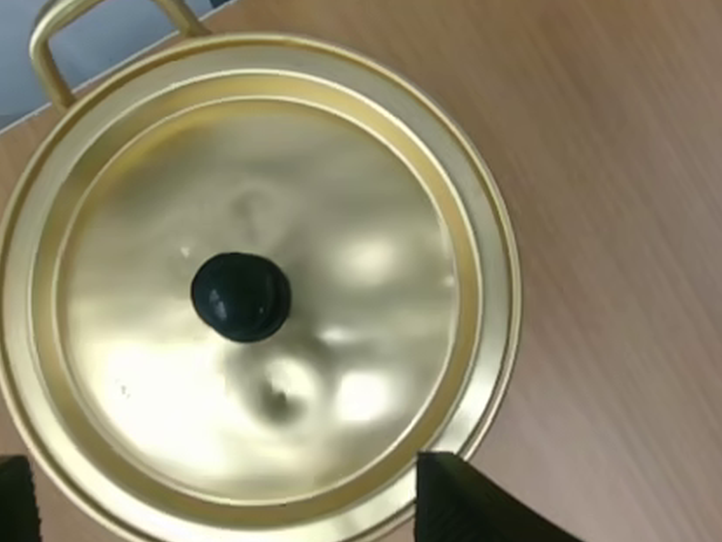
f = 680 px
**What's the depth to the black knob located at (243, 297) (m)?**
0.186 m.

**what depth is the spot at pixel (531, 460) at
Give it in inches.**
10.9 in.

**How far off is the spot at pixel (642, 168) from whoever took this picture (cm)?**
29.9 cm.

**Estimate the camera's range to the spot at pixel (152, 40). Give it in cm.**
31.4 cm.

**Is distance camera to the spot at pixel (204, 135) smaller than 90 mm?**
No.

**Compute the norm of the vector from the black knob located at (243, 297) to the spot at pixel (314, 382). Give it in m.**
0.044 m.

